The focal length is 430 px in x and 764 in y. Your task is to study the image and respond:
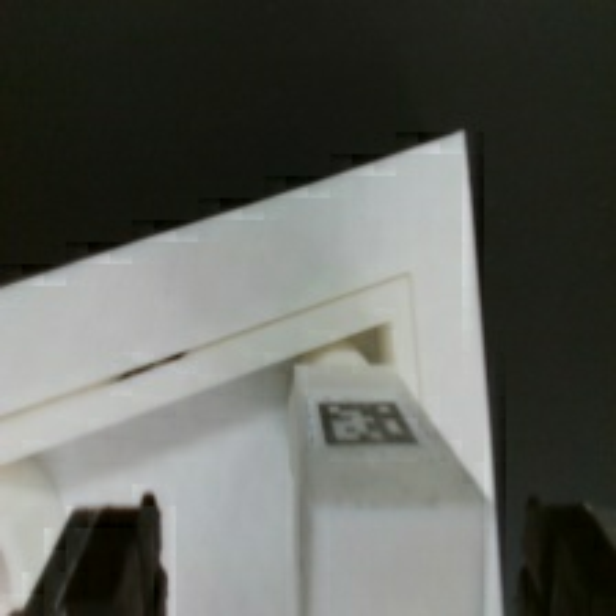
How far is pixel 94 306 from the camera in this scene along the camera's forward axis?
4.85 inches

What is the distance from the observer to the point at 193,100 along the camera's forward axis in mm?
148

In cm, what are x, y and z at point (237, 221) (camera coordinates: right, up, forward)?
(-2.2, 1.3, 12.5)

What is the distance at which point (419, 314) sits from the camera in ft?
0.433

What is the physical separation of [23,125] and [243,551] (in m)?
0.111

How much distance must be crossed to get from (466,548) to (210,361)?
0.078m

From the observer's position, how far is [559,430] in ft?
0.554

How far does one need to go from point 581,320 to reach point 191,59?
15.3cm

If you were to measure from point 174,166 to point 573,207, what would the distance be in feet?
0.476

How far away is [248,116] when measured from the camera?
0.150m

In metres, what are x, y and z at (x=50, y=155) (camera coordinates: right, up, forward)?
(-0.088, 0.028, 0.146)

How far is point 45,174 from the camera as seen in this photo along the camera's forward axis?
146mm

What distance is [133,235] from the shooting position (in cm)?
15.0

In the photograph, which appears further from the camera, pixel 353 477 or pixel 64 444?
pixel 64 444

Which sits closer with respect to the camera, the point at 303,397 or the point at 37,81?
the point at 303,397

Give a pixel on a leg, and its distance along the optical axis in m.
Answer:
[364,455], 0.087 m

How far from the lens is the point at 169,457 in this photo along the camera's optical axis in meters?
0.154
